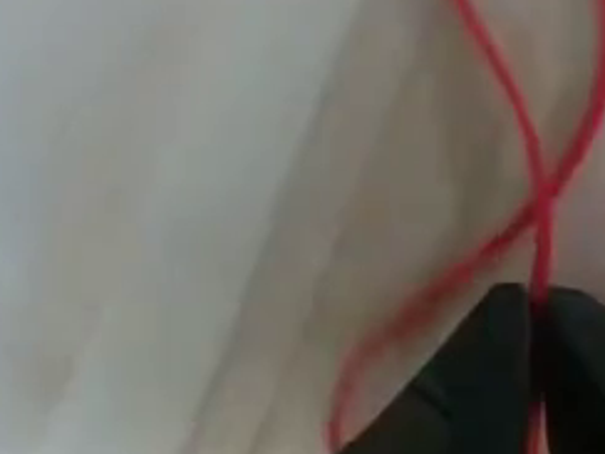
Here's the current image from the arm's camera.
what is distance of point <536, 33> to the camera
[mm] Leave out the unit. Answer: 93
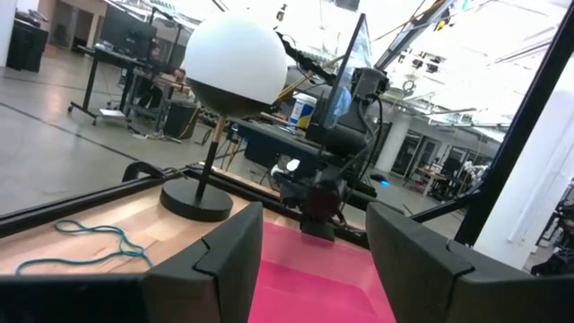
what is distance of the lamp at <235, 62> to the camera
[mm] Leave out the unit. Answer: 542
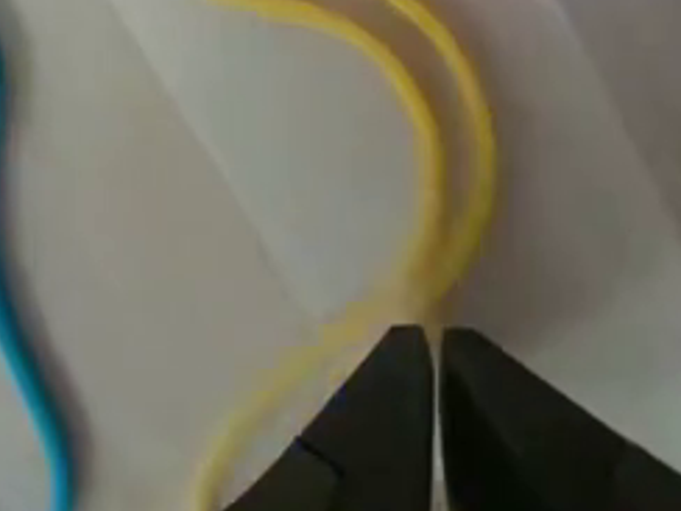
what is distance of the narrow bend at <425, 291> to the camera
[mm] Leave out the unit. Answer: 113
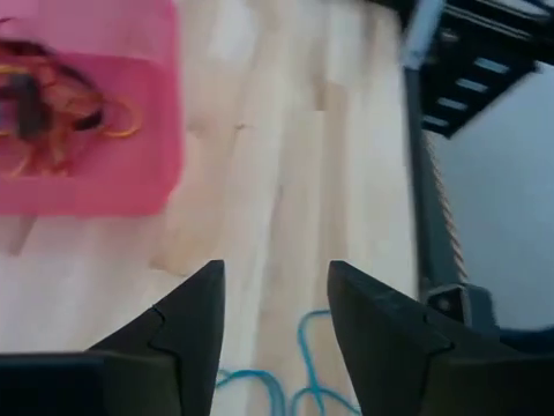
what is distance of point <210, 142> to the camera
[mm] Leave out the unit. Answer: 335
